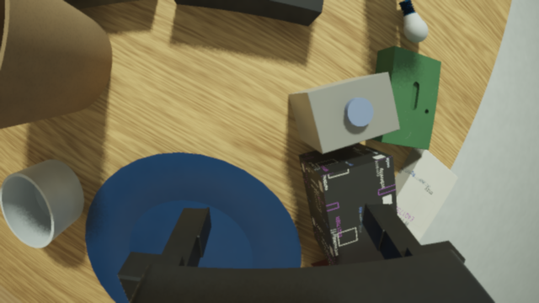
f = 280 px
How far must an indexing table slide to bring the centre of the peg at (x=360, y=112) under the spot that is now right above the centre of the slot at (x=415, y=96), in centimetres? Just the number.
9

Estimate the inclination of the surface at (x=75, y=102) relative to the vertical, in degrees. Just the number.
3

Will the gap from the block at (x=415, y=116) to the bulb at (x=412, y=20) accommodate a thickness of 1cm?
yep

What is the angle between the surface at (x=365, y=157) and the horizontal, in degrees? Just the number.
90

